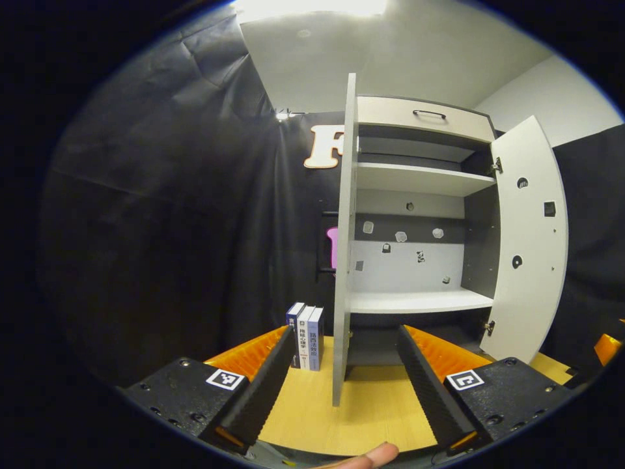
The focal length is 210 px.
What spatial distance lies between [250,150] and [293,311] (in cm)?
71.8

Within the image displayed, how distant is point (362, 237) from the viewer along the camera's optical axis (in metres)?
0.794

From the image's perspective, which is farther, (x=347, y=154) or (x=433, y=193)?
(x=433, y=193)

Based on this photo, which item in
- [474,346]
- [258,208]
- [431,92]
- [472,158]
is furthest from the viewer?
[431,92]

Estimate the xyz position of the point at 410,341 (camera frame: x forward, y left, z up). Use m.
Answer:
(0.108, -0.060, -0.079)

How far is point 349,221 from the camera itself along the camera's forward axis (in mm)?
304

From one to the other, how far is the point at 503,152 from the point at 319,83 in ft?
4.459

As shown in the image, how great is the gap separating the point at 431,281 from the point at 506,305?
382 millimetres

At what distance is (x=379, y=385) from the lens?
1.584 feet

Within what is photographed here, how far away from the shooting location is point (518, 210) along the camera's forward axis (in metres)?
0.338

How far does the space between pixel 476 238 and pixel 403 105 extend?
1.969ft

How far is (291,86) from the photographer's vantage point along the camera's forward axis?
119.9cm

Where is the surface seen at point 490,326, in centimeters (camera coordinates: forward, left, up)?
(40.4, -53.2, -33.0)

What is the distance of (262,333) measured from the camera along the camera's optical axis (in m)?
0.847

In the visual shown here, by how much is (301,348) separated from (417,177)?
76.3 centimetres

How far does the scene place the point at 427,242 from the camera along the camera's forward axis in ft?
2.434

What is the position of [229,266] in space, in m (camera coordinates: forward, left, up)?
(0.712, 0.306, -0.127)

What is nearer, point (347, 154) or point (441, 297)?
point (347, 154)

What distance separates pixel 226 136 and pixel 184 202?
0.961 feet

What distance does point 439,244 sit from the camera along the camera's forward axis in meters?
0.729

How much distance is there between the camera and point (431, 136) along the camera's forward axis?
0.525 metres

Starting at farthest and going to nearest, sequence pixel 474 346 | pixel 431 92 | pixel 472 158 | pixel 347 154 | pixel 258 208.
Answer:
pixel 431 92
pixel 258 208
pixel 472 158
pixel 474 346
pixel 347 154

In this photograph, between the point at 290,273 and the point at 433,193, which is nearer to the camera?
the point at 433,193
